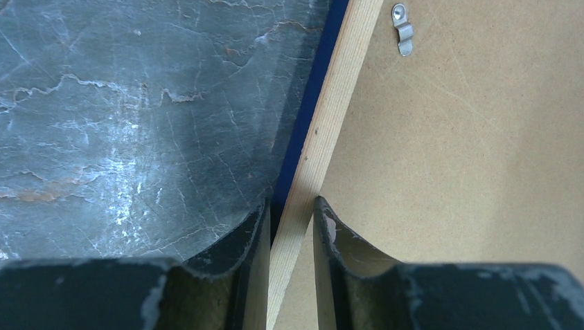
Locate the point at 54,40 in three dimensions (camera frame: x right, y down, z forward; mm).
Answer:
(-85, -45, 108)

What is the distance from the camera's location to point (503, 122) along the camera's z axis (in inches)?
6.98

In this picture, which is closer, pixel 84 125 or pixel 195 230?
pixel 84 125

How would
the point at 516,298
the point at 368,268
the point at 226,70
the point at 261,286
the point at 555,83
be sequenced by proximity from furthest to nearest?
1. the point at 555,83
2. the point at 226,70
3. the point at 261,286
4. the point at 368,268
5. the point at 516,298

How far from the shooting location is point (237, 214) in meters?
0.149

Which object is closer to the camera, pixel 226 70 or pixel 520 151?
pixel 226 70

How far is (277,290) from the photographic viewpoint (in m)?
0.145

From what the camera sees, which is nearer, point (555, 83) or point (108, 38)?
point (108, 38)

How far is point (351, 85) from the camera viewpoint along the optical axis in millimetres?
127

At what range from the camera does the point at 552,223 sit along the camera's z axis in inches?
8.94

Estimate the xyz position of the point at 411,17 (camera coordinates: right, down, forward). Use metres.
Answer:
(0.056, -0.069, 0.138)

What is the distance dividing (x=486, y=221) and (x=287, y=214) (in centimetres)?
15.0

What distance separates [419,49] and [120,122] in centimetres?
13.9

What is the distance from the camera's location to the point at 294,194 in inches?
5.28

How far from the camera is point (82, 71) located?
0.370 ft

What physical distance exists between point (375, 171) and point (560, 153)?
15.2 cm

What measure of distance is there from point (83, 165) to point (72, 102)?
25 mm

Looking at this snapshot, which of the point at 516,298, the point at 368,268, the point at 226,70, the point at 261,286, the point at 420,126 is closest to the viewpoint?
the point at 516,298

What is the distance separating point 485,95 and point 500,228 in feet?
0.332

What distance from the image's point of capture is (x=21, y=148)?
0.375ft

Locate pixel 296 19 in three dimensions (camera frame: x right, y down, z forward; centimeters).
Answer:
(0.2, -6.3, 13.0)

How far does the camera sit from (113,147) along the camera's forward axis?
12.4 cm
